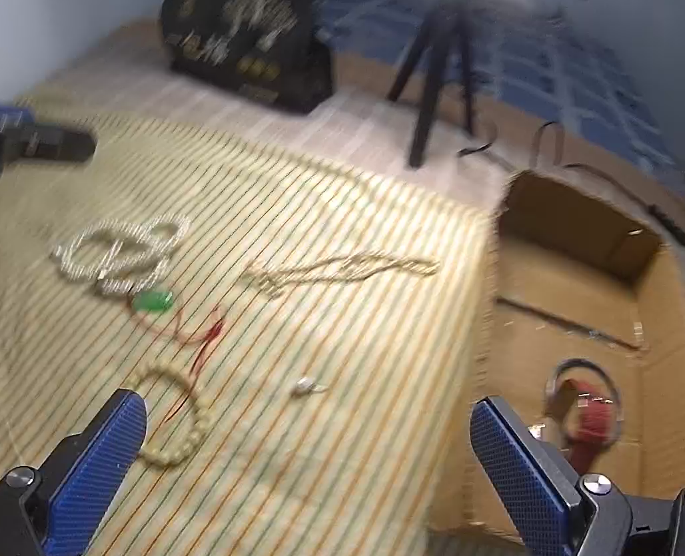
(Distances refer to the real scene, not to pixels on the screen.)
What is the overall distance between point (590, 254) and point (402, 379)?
0.216 metres

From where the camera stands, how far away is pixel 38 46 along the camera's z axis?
16.02 inches

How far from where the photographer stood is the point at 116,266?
26.8 centimetres

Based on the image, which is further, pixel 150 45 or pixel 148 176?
pixel 150 45

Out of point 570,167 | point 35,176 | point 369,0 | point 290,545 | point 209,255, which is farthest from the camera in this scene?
point 369,0

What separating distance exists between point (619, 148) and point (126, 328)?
2.344 feet

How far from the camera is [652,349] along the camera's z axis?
259mm

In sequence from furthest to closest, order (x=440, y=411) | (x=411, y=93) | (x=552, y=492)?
(x=411, y=93)
(x=440, y=411)
(x=552, y=492)

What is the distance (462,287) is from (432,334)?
0.050 metres

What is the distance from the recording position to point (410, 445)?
22.3cm

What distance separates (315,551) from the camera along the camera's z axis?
0.593ft

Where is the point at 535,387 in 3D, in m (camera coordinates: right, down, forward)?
(0.132, 0.074, 0.249)

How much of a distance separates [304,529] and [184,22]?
1.735ft

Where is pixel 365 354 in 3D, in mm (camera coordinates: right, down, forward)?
(15, 48, 255)

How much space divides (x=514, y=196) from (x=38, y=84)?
62.8 cm

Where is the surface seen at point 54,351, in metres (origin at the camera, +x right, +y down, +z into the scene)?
(-0.193, 0.051, 0.224)

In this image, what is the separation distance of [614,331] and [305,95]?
37.5 centimetres

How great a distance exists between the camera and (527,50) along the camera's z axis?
0.770 meters

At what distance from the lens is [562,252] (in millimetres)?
328

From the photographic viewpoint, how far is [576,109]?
0.603 metres

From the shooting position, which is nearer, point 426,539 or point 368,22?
point 426,539

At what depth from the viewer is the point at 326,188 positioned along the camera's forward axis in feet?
1.122
